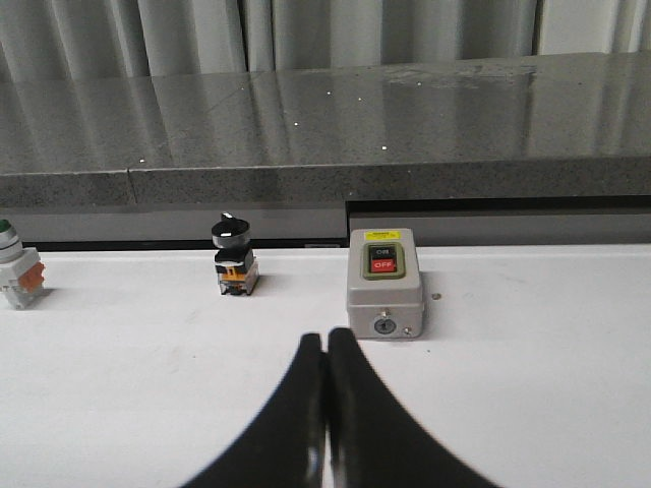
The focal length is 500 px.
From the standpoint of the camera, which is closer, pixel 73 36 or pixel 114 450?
pixel 114 450

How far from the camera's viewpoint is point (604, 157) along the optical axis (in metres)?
0.46

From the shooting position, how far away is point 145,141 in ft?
2.00

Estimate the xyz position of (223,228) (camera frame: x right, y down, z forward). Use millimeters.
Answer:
(-87, -4, 443)

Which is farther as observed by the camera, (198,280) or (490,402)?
(198,280)

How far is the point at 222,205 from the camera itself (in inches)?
20.75

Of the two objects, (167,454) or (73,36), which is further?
(73,36)

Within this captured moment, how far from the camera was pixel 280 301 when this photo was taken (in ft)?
1.49

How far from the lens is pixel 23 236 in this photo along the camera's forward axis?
0.59 m

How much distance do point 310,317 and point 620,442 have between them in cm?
23.4

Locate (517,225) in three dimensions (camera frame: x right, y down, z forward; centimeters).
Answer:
(19.7, -0.7, 50.9)

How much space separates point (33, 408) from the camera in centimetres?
35.4

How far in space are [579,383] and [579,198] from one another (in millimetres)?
215

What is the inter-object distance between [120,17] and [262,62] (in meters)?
0.31

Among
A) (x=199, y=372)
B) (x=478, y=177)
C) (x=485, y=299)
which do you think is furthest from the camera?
(x=478, y=177)

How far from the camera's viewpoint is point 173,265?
526 millimetres

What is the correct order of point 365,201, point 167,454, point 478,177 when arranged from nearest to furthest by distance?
point 167,454 < point 478,177 < point 365,201

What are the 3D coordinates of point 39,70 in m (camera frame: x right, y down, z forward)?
(-0.645, -0.368, 1.151)

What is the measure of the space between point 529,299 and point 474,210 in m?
0.11

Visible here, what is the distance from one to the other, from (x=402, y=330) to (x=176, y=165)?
29.0 cm

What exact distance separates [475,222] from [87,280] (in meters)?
0.40

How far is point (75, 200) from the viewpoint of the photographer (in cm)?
53.5

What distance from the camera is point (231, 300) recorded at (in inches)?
18.16
